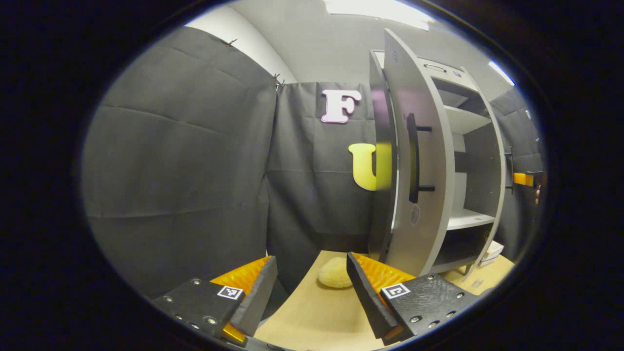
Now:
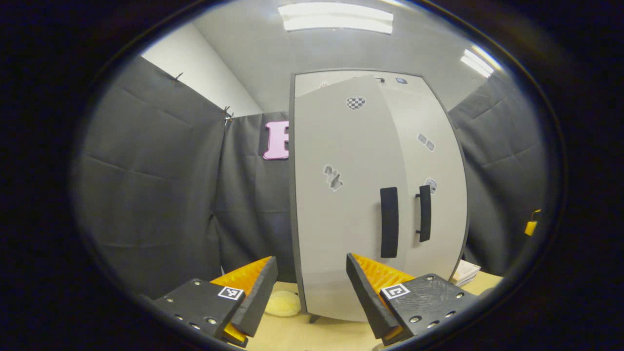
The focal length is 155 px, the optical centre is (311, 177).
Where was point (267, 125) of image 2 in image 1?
[323, 92]
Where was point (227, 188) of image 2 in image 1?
[283, 148]
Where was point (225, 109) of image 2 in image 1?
[275, 76]
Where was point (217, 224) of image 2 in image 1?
[268, 184]
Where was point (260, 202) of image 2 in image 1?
[318, 163]
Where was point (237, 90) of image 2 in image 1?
[277, 61]
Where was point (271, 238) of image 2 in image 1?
[327, 199]
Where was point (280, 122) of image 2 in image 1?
[336, 90]
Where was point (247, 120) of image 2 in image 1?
[301, 86]
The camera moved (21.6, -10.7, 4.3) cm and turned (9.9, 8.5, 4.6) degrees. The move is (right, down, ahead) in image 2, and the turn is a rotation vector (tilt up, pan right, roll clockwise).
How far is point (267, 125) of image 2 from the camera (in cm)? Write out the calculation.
Match in image 1: (323, 92)
Lens distortion: too large to triangulate
Depth ≈ 112.0 cm
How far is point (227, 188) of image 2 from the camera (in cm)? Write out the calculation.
Match in image 1: (283, 148)
Lens distortion: too large to triangulate
Depth ≈ 92.7 cm
